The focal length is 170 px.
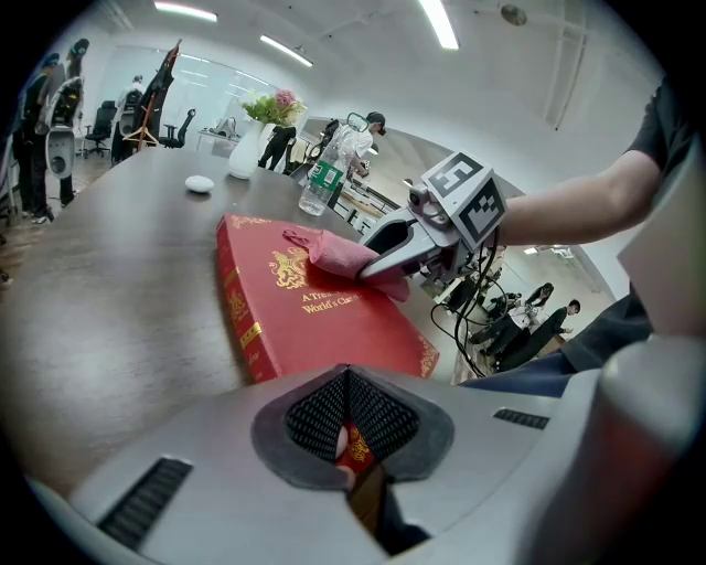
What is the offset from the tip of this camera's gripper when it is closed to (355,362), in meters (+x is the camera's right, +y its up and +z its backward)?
(-0.003, -0.014, -0.021)

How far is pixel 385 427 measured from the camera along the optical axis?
2.82 inches

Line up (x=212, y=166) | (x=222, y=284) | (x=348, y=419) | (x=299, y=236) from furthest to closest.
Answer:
(x=212, y=166), (x=299, y=236), (x=222, y=284), (x=348, y=419)

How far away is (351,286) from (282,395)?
0.147 m

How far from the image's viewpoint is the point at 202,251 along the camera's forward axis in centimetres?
17.0

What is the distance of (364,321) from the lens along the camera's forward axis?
0.165 m

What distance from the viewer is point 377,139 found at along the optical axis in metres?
3.579

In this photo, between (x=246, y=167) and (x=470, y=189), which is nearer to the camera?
(x=470, y=189)

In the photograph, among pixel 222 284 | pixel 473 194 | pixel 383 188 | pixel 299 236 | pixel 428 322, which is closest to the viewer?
pixel 473 194

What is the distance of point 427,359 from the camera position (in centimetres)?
16.3

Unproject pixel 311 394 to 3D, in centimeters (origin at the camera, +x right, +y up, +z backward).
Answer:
(-1.9, -5.6, -7.3)

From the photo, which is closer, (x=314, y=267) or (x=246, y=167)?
(x=314, y=267)

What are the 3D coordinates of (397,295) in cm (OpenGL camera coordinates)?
(6.5, -1.8, -22.2)

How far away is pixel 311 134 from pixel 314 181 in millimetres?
5052

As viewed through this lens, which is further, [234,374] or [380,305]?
[380,305]

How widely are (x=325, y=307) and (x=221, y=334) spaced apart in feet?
0.321

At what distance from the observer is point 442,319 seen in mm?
426

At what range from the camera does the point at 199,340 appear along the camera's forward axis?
0.104m

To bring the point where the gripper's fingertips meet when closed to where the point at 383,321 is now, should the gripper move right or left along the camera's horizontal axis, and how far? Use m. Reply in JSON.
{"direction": "right", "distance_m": 0.029}

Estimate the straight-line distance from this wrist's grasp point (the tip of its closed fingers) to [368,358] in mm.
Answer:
32

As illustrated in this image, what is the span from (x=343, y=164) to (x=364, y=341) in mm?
498

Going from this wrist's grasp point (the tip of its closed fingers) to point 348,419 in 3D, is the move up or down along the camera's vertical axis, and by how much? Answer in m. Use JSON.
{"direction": "down", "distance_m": 0.042}

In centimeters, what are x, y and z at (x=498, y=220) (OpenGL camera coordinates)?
(16.0, 6.8, -13.9)

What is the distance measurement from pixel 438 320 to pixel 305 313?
0.392 meters

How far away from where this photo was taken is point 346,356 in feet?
0.420

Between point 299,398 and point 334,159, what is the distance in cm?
54.0

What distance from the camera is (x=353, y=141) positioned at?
0.402 meters
